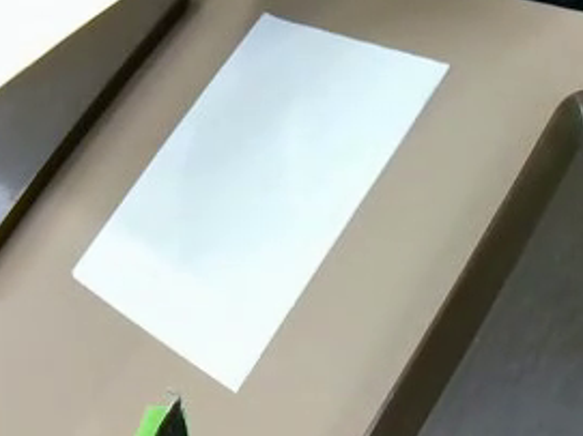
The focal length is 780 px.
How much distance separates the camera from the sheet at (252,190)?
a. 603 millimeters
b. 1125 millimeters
a
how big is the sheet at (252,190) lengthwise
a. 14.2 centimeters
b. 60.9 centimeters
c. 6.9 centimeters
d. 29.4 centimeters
d
